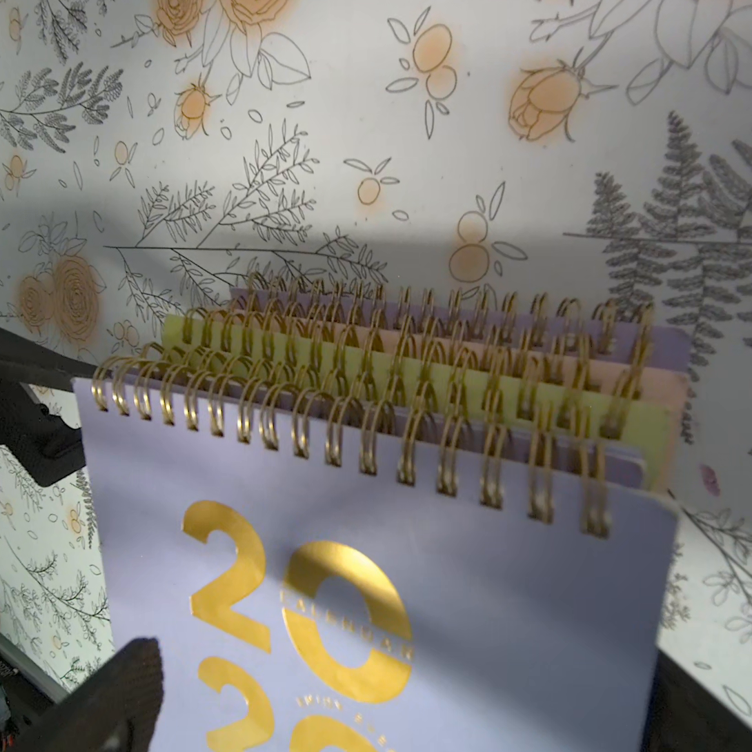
The sideways and vertical offset from the gripper's axis to the top calendar at (466, 589) is 0.016 m to the right and 0.016 m up.
